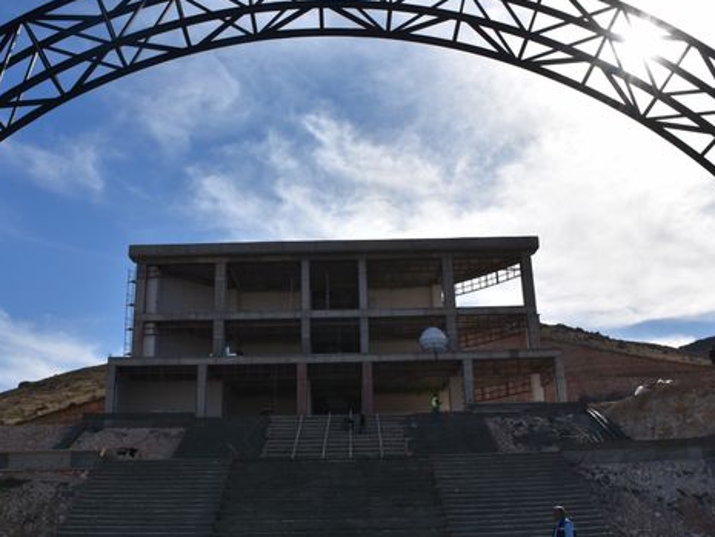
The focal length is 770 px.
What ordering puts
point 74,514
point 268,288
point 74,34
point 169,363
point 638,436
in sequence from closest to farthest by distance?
point 74,34, point 74,514, point 638,436, point 169,363, point 268,288

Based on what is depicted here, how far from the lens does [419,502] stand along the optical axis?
71.3 ft

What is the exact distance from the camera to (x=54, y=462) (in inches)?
970

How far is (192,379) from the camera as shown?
154 feet

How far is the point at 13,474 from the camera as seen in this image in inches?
946

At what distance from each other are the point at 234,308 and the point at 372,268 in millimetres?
10154

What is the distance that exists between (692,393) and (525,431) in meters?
6.80

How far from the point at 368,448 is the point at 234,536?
39.4 ft

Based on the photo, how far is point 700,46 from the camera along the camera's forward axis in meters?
14.5

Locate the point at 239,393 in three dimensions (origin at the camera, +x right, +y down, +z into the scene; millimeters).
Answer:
(-7957, 8374, 51783)

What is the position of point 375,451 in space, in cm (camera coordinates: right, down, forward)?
(73, 730, 3092)

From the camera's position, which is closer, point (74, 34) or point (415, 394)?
point (74, 34)

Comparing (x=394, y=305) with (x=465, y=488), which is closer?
(x=465, y=488)

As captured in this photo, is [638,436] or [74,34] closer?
[74,34]

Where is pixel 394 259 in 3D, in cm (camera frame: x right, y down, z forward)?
(227, -56, 4795)

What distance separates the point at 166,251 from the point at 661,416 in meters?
29.1

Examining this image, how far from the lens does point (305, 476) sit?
23573mm

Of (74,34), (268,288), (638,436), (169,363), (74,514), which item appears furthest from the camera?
(268,288)

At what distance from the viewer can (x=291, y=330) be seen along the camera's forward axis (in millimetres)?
49647

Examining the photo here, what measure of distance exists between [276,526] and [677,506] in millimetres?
11005

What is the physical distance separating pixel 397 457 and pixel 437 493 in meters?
2.89

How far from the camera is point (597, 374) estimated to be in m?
57.3

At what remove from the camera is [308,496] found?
2220cm
